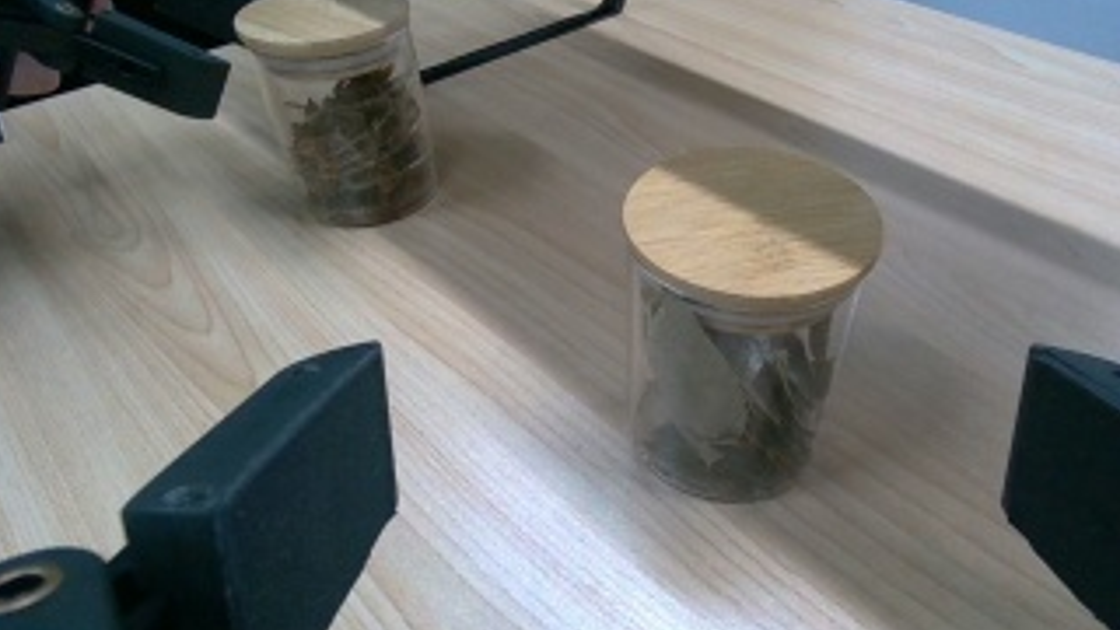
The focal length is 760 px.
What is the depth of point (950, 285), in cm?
31.0
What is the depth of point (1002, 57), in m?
0.464
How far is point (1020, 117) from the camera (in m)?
0.412
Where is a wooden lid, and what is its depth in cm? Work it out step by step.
Location: (754, 225)
Edge pixels: (628, 229), (880, 229)
Apparent span = 880 - 628 = 252 px
True span: about 6.4 cm
Depth = focal length * true span / apparent span = 760 * 6.4 / 252 = 19.3 cm
